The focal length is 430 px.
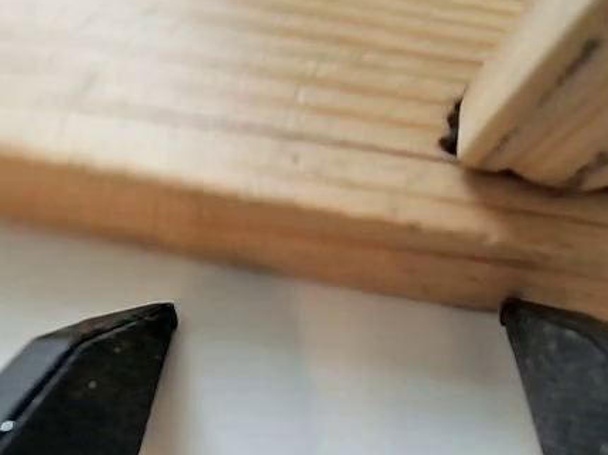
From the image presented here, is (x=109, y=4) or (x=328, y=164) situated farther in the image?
(x=109, y=4)

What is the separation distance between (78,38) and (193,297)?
61 millimetres

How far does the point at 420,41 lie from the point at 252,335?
0.081 meters

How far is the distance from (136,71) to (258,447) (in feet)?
0.271

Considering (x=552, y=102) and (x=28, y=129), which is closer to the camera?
(x=552, y=102)

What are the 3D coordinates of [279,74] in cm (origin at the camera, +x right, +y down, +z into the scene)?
(-0.5, -3.3, 10.2)

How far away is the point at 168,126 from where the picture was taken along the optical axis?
9.3 cm

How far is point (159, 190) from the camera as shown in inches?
3.49

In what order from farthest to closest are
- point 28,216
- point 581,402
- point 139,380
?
point 28,216 → point 139,380 → point 581,402

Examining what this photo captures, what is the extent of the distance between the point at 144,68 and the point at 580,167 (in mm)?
91

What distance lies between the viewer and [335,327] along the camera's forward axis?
97mm

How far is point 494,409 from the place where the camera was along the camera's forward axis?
0.085 m

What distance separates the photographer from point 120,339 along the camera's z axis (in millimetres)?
78

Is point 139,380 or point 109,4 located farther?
point 109,4

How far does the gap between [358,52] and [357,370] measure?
7.4cm

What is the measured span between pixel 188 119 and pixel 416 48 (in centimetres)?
5.6

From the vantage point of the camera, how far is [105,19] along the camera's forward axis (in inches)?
4.35

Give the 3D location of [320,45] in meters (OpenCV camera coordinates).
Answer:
(0.004, -0.042, 0.108)

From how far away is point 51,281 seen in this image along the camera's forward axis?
10.4cm

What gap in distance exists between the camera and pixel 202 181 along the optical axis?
8.6 centimetres

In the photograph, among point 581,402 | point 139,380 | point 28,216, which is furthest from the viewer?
point 28,216

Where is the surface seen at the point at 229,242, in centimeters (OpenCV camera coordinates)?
(-1.6, 0.4, 9.8)

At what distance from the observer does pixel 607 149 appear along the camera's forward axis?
2.81 inches
